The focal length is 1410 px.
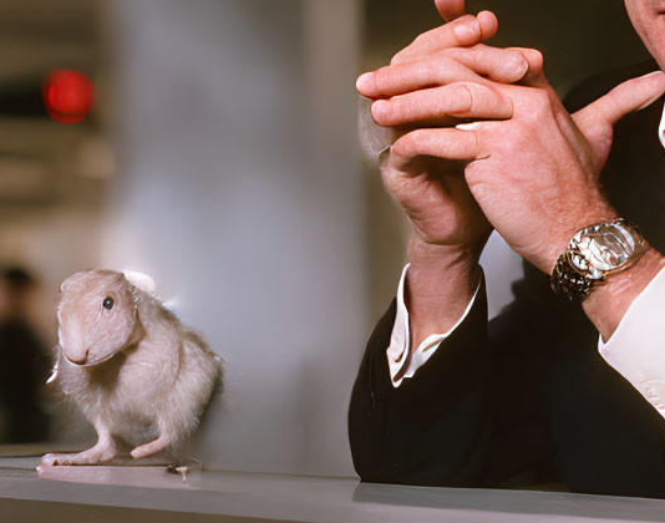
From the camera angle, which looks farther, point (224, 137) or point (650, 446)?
point (224, 137)

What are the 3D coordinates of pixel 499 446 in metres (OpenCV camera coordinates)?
(0.16, 0.17, 1.32)

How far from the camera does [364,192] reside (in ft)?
4.68

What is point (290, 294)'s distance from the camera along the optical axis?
1492mm

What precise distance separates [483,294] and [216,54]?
1.48ft

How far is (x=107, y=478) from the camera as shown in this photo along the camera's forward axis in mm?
1560

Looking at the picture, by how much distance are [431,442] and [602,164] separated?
1.02 feet

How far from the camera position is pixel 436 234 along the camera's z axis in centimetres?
134

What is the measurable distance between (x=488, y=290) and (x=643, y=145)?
20cm

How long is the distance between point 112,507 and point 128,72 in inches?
19.8

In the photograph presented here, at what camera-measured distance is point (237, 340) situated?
1530 millimetres

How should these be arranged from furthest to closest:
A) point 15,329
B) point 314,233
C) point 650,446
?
point 15,329
point 314,233
point 650,446

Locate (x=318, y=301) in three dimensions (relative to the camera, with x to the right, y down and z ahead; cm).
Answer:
(-1, 4, 146)

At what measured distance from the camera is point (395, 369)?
138 cm

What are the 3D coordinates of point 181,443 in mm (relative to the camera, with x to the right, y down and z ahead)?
(-163, 197, 1558)

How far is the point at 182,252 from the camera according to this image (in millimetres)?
1596

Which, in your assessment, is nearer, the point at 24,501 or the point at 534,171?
the point at 534,171

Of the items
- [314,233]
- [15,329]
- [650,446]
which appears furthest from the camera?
[15,329]

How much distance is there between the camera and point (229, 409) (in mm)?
1534

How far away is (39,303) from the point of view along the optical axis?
5.69 feet

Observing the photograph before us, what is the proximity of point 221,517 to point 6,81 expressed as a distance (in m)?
0.64

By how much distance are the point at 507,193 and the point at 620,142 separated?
0.41 feet

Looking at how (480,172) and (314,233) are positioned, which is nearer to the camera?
(480,172)
